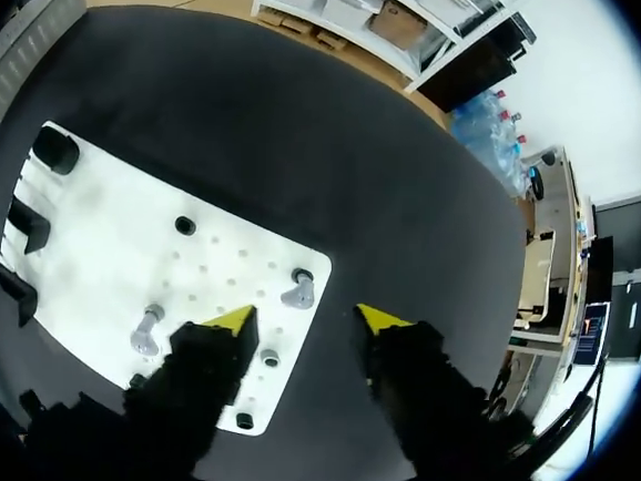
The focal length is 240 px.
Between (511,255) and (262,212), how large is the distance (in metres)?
0.368

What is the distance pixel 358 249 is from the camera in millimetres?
177

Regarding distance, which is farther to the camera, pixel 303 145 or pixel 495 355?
pixel 495 355

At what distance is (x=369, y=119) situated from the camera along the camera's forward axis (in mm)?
191

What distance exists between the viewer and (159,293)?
4.71 inches

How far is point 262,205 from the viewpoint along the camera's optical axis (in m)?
0.153

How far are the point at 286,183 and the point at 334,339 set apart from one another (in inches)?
4.73

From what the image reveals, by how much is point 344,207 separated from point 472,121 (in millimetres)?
1605

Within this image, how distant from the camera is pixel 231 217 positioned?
140 millimetres

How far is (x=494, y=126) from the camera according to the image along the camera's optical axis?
101.8 cm

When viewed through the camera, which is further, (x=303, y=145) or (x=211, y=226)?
(x=303, y=145)

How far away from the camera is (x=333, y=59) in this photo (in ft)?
0.606

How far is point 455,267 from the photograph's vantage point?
0.218 meters

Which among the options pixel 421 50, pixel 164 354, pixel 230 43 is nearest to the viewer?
pixel 164 354

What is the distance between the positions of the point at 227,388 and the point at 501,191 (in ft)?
1.307

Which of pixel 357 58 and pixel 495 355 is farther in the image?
pixel 357 58

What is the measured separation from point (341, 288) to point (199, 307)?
99 mm

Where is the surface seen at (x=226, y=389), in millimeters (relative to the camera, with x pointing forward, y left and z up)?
(64, 31, -52)

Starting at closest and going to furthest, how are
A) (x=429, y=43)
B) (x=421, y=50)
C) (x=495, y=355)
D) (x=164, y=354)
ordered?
(x=164, y=354) → (x=495, y=355) → (x=429, y=43) → (x=421, y=50)

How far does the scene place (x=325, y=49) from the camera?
1060 millimetres

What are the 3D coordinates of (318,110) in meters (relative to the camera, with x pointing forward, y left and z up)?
(0.174, 0.001, 0.108)

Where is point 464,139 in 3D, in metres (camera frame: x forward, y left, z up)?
(1.250, -0.972, 0.660)

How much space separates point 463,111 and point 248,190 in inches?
70.81
